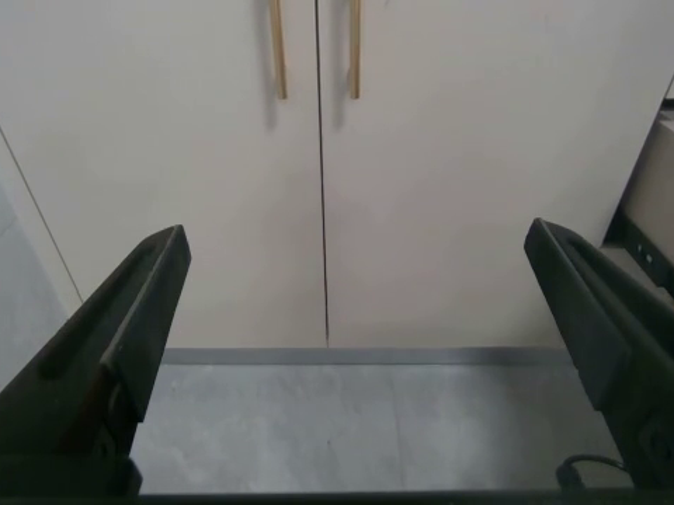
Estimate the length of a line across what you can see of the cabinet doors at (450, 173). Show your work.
Actual size ≈ 39.2 cm
Endpoints: (325, 173), (629, 173)
Size in pixels = 629 - 325 = 304 px
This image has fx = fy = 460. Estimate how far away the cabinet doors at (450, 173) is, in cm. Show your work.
Distance from the camera = focal length * actual size / size in pixels = 460 * 39.2 / 304 = 59.3 cm
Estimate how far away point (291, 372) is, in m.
0.885
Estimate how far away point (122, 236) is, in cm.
66.0
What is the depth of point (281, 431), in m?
0.794
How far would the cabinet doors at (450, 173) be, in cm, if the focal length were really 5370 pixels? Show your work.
Distance from the camera = focal length * actual size / size in pixels = 5370 * 39.2 / 304 = 692.4 cm
